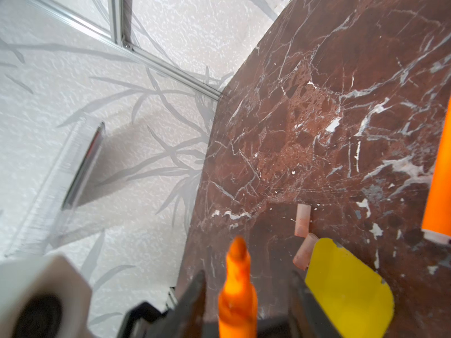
Suppose the image is cut down the middle and the two halves trade places. Would the orange pen at [440, 220] then sit in the right-hand half?
no
Would it be wrong to say the orange pen at [440, 220] is in the left half of the picture?
yes
